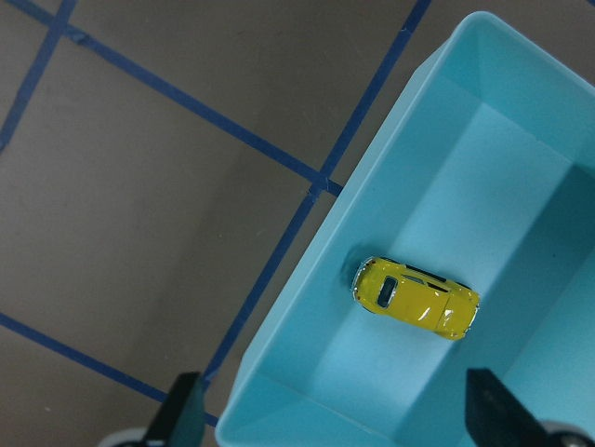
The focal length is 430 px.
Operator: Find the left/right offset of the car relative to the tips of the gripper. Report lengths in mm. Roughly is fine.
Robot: Right: 95 mm
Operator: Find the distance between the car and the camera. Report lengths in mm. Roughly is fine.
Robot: 344 mm
